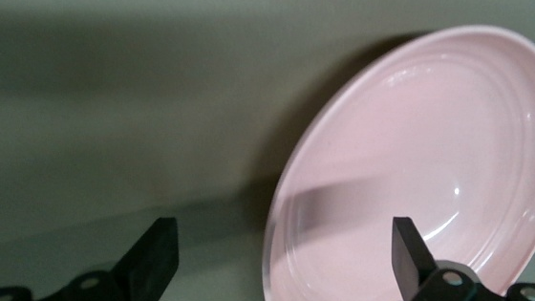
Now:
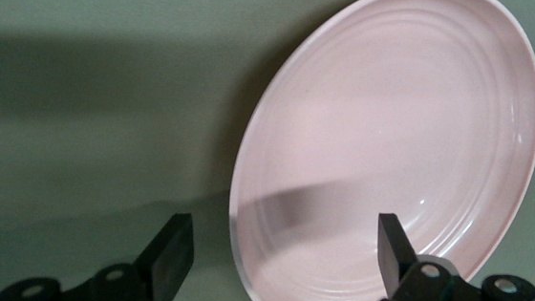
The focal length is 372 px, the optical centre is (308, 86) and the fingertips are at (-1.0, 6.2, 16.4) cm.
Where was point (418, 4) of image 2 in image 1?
[458, 45]
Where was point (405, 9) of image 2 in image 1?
[444, 48]
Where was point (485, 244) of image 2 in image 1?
[514, 263]
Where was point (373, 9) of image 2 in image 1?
[413, 52]
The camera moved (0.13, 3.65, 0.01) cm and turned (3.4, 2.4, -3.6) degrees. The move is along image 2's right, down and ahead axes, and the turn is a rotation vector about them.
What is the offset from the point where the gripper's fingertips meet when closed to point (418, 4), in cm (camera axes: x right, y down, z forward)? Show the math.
Match in image 1: (458, 45)
Lens distortion: small
Without the rotation = (458, 45) rotated by (-3.4, -2.4, 3.6) degrees = (441, 76)
Shift in y = 76 - 4 = 72 px
Pixels from centre = 76 - 86 = -10 px
Depth = (focal length × move down - pixels from centre × move ahead) / shift = (372 × 3.65 - (-10) × 0.01) / 72 = (1357.8 - (-0.1)) / 72 = 1357.9 / 72 = 18.9 cm
Right of the camera = (x - centre x) × depth / focal length = (418 - 308) × 18.9 / 372 = 5.6 cm
Down from the camera = (y - centre y) × depth / focal length = (4 - 86) × 18.9 / 372 = -4.2 cm
Offset = (right, down, depth) - fingertips = (5.6, -4.2, 18.9) - (-1.0, 6.2, 16.4) = (6.6, -10.4, 2.5) cm
Would closing now pinch that exact spot? no
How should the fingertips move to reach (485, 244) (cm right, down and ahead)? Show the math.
Match in image 1: (514, 263)
Lens distortion: small
Without the rotation = (514, 263) rotated by (-3.4, -2.4, 3.6) degrees = (488, 299)
Shift in y = 299 - 244 = 55 px
Pixels from centre = 299 - 86 = 213 px
Depth = (focal length × move down - pixels from centre × move ahead) / shift = (372 × 3.65 - 213 × 0.01) / 55 = (1357.8 - 2.13) / 55 = 1355.67 / 55 = 24.6 cm
Right of the camera ≈ 11.9 cm
Down from the camera ≈ 10.6 cm
Offset = (right, down, depth) - fingertips = (11.9, 10.6, 24.6) - (-1.0, 6.2, 16.4) = (12.9, 4.4, 8.2) cm
Would closing now pinch that exact spot? no
